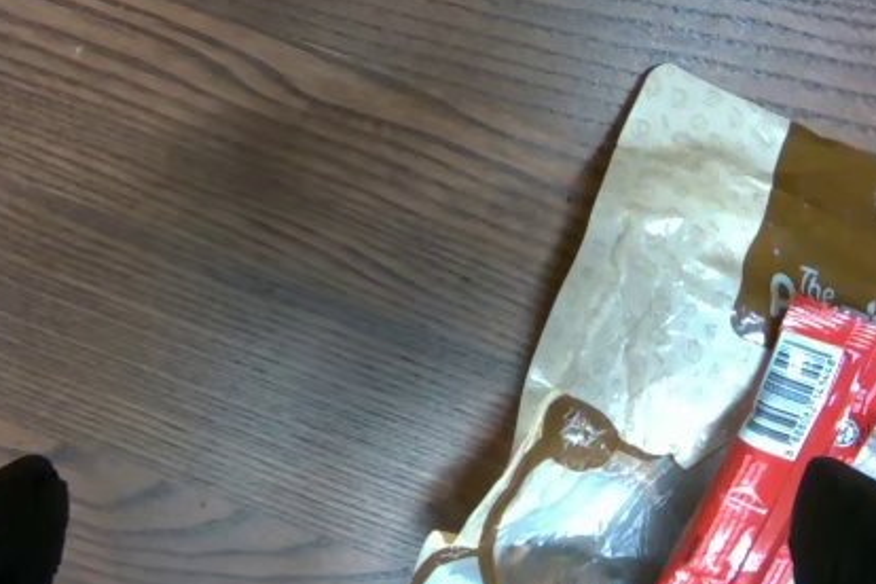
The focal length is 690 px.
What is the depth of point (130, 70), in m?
0.21
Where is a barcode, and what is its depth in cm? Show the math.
Location: (803, 369)
Edges: (768, 452), (814, 341)
Apparent size = √((814 − 768)² + (452 − 341)²) = 120 px
True size ≈ 3.2 cm
Distance from the camera = focal length × true size / apparent size = 690 × 3.2 / 120 = 18.4 cm
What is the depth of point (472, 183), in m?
0.21
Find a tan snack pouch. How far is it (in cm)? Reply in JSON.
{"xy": [750, 212], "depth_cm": 19.3}
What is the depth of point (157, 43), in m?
0.21
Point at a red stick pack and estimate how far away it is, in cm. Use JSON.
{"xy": [845, 360], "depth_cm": 17.5}
